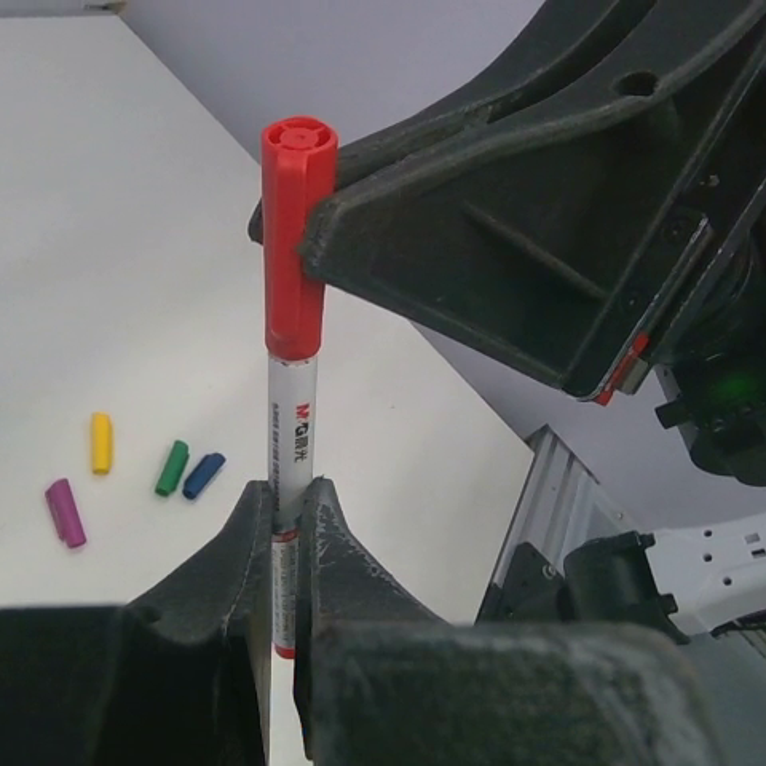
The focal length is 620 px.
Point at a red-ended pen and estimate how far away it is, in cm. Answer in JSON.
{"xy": [299, 144], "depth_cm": 9.8}
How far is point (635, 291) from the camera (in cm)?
14.2
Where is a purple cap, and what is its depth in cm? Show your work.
Pixel: (58, 495)
Opposite edges: (54, 482), (76, 546)
Apparent size = sqrt((76 - 54)**2 + (546 - 482)**2) = 68 px
True size ~ 4.1 cm
Depth = focal length * true size / apparent size = 620 * 4.1 / 68 = 37.4 cm
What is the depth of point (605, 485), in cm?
77.2
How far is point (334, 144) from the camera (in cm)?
9.8
